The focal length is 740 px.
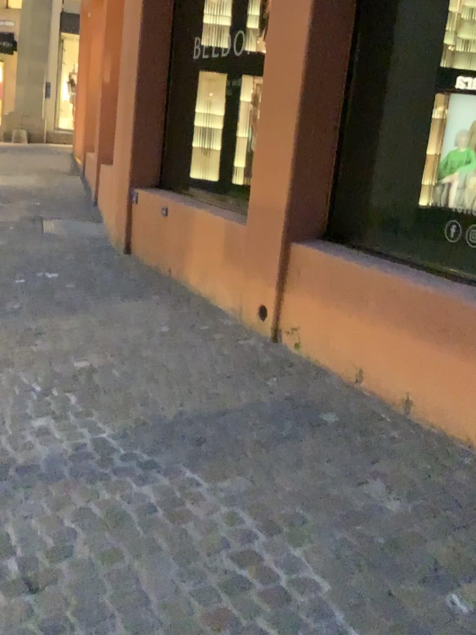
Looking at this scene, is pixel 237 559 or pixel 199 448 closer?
pixel 237 559

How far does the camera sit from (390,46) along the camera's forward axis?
4.09 meters

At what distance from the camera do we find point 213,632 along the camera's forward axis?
79.8 inches

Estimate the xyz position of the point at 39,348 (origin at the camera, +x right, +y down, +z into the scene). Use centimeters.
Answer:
(-114, 17, 427)

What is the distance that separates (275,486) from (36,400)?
1331 millimetres

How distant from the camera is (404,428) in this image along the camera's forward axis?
3.41 m

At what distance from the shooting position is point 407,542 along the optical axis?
2.51 meters

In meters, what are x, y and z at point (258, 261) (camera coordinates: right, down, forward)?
(0.13, -0.37, 4.80)

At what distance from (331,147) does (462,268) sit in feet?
4.34

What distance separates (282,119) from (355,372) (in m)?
1.59

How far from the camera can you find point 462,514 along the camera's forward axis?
2.70 metres

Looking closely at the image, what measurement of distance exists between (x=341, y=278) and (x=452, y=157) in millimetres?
878

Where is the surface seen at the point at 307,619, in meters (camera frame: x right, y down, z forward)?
(0.19, 0.83, 2.11)

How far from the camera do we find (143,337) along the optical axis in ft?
15.0

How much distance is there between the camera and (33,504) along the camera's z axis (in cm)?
262

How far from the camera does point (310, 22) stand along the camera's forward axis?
14.1ft

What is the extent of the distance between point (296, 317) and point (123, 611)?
2.64 metres

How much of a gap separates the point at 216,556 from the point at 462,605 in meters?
0.74

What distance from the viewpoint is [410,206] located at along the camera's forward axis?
4.00 m
